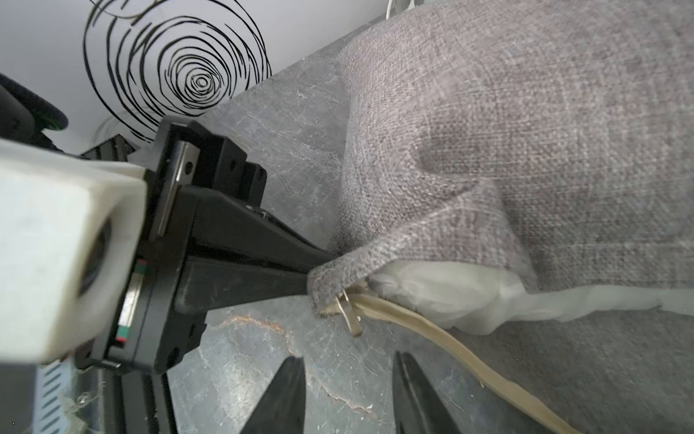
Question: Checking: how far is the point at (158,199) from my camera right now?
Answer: 10.8 cm, roughly.

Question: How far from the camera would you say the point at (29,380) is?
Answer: 32.3 cm or so.

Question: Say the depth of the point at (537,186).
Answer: Its depth is about 11.8 cm.

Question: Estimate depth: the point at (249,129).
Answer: 49.9 cm.

